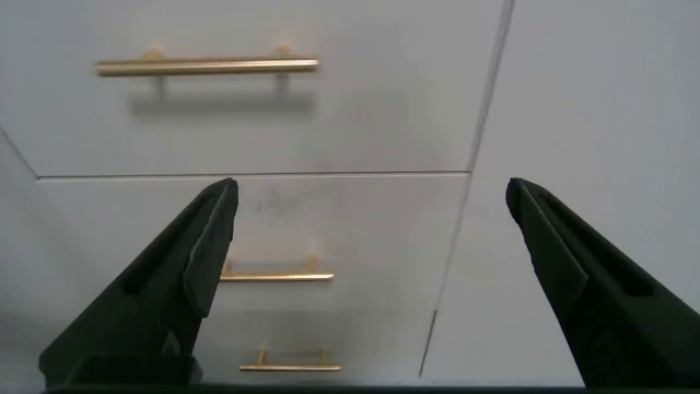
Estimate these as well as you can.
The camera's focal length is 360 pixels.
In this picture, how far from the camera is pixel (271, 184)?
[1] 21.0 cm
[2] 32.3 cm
[2]
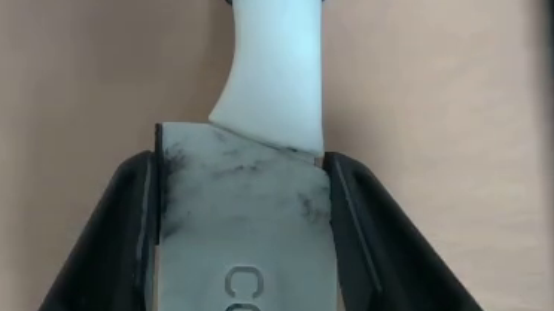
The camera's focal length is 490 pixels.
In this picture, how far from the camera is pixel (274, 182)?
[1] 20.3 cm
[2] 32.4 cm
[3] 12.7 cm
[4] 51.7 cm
[3]
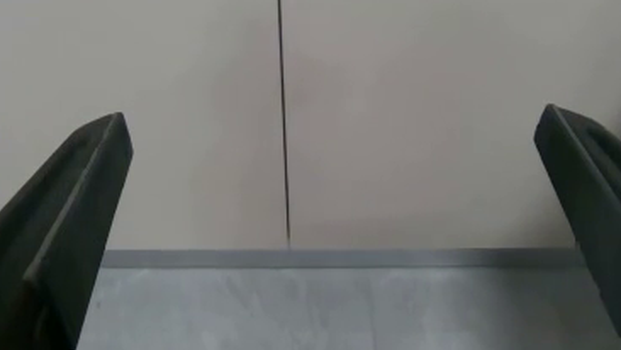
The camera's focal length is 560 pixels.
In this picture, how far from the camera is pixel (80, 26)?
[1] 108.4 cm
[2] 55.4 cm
[2]
